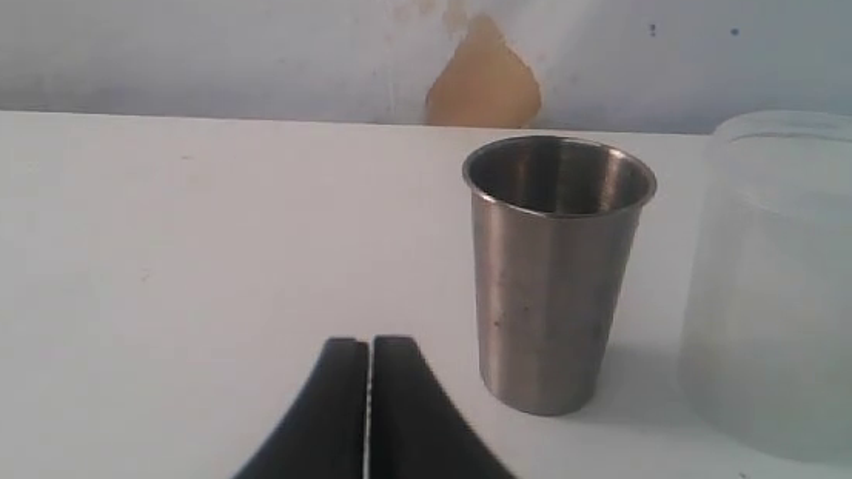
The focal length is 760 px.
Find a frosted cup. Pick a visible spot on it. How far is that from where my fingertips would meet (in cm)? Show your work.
Where the fingertips would meet: pixel (366, 379), depth ≈ 12.0 cm
Frosted cup: pixel (764, 365), depth ≈ 34.4 cm
Forward = object depth - fingertip depth = 34.4 - 12.0 = 22.4 cm
Right of the fingertips ≈ 18.2 cm
Down from the fingertips ≈ 5.3 cm
Straight-line distance = √(forward² + right² + down²) = √(22.4² + 18.2² + 5.3²) = 29.3 cm
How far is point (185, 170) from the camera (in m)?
0.649
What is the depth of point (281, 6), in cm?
73.1
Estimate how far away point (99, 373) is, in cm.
41.6
